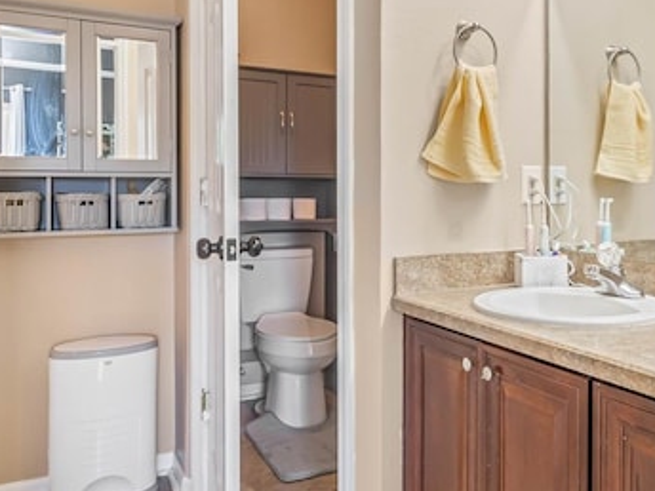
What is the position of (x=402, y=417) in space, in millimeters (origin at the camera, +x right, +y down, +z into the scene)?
(233, 512, 1914)

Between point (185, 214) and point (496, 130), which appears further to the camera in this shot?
point (185, 214)

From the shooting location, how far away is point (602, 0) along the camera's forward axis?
1.80 metres

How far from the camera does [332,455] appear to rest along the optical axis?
2.83m

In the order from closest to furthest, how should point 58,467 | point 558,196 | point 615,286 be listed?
point 615,286, point 558,196, point 58,467

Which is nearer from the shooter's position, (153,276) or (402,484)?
(402,484)

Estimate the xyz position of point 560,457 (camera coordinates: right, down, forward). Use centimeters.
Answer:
(49, 44, 129)

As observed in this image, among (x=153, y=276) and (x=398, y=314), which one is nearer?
(x=398, y=314)

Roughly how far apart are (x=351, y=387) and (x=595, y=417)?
89 cm

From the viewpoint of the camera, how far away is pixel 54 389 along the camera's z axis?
7.94 feet

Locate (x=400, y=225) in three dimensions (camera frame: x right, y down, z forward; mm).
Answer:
(222, -60, 1859)

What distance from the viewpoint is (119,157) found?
251cm

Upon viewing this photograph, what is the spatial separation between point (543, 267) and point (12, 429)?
203 centimetres

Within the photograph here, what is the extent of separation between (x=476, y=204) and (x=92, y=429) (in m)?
1.56

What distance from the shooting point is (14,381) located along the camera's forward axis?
2.59 m

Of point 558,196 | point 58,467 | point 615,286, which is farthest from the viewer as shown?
point 58,467

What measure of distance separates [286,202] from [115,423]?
1415mm

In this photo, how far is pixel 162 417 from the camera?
109 inches

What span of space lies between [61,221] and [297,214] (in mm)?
1275

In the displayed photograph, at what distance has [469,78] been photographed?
5.96 feet

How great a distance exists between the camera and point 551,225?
6.62 feet

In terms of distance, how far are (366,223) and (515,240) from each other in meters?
0.52

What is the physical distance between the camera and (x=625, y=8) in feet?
5.70
